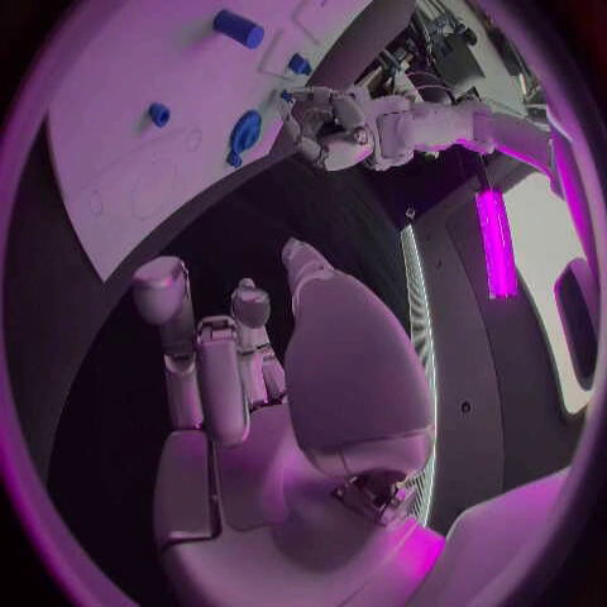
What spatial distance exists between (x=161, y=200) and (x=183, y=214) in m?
0.096

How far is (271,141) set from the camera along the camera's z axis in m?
0.324

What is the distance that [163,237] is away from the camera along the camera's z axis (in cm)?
21.7

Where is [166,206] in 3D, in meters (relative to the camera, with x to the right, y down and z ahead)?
(-0.175, -0.100, 0.169)

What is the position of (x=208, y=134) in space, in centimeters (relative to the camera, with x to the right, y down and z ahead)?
(-11.2, -16.4, 15.2)

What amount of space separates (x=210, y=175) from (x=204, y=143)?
0.217 ft

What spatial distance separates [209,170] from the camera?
0.682 feet

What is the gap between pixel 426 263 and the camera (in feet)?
6.493

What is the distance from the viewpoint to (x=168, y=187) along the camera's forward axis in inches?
5.99

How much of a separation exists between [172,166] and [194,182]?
0.062 metres

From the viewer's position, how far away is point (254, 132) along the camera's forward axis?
21.2cm

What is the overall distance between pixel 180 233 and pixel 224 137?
158 mm

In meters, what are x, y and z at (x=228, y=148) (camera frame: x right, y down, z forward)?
(-0.111, -0.191, 0.210)

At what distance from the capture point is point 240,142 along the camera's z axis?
0.210 m

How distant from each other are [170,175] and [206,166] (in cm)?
6.9

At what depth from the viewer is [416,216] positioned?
2416 millimetres

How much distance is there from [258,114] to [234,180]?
166mm

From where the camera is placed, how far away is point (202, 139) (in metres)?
0.151
